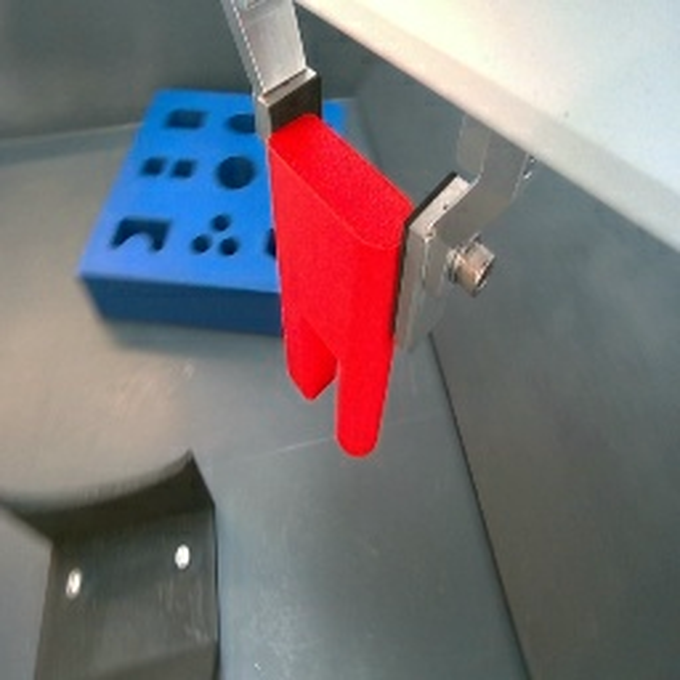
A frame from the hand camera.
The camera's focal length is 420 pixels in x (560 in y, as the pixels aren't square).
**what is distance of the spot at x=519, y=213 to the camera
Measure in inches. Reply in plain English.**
The spot at x=519, y=213 lies at roughly 13.9 inches from the camera.

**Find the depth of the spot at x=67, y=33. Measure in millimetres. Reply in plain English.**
The range from the camera to the spot at x=67, y=33 is 480 millimetres.

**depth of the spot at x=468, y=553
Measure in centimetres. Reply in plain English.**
Measured from the camera, the spot at x=468, y=553 is 31.6 centimetres away.

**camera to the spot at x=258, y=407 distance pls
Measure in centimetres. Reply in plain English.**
Seen from the camera, the spot at x=258, y=407 lies at a depth of 36.9 centimetres.

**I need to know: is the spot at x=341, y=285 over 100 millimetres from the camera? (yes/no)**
yes

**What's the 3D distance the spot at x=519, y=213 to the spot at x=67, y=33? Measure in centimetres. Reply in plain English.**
Measured in 3D, the distance from the spot at x=519, y=213 to the spot at x=67, y=33 is 52.2 centimetres.

